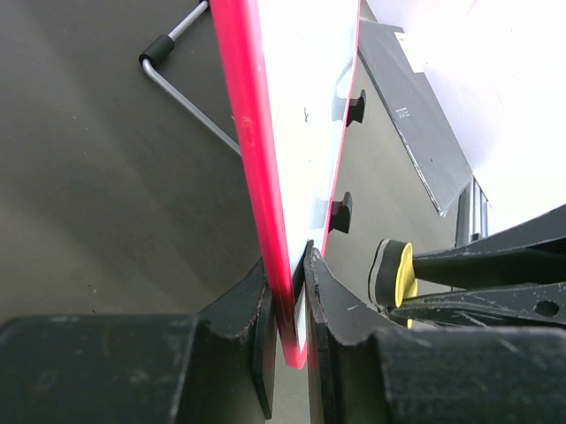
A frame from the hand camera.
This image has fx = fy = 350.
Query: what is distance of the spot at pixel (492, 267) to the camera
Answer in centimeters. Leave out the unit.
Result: 19.9
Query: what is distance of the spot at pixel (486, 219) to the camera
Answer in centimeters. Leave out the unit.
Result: 67.9
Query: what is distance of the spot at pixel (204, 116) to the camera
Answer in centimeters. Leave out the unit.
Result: 21.6
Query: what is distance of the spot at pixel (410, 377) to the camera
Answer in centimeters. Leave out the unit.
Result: 3.0
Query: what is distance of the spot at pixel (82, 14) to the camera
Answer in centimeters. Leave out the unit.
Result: 17.8
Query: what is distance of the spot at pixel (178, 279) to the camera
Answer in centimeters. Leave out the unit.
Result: 16.6
